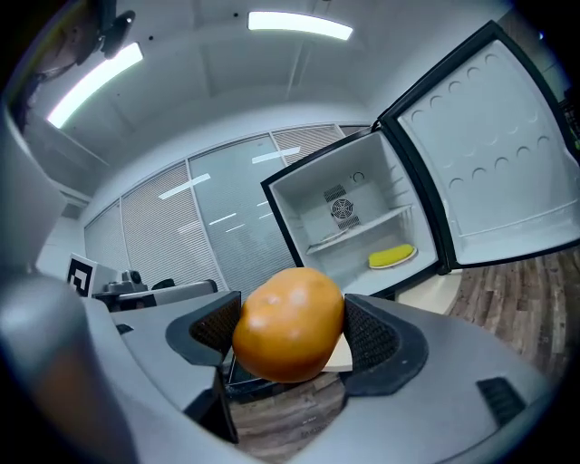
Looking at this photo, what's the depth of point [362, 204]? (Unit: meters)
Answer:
0.508 metres.
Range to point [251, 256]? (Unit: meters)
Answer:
1.296 metres.
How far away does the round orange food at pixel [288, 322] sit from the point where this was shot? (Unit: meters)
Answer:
0.060 metres.
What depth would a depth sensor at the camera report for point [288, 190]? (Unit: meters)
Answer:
0.455 metres.
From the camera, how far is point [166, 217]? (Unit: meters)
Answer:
1.176 metres.
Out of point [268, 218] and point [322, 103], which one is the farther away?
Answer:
Point [322, 103].
